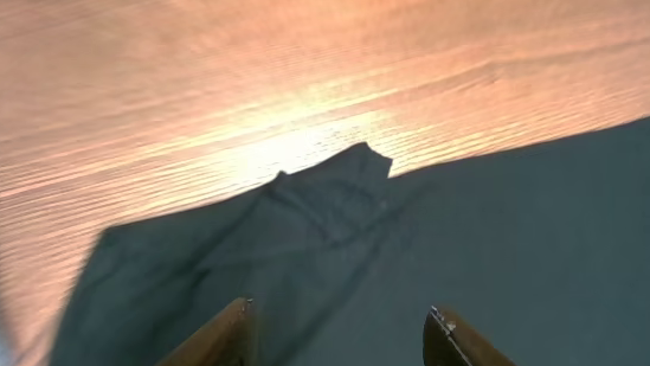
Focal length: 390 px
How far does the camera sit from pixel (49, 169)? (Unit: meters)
0.286 meters

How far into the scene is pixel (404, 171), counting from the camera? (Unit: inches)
13.2 inches

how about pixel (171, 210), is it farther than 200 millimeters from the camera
yes

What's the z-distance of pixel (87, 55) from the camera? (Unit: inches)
12.2 inches

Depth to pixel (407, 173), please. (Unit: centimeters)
33.4 centimeters

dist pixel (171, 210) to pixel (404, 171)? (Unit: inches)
7.5 inches

